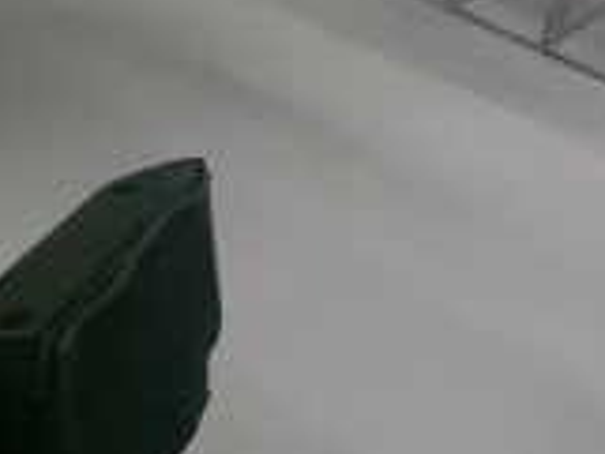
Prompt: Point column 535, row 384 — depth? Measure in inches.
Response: 6.9 inches.

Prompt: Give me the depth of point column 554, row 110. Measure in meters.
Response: 0.253 meters.

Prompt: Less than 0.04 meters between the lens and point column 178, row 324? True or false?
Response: False.

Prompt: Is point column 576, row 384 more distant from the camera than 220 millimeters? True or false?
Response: False.

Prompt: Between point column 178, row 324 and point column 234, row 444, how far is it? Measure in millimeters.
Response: 84 millimeters.

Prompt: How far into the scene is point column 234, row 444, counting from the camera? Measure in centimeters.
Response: 16.4 centimeters.

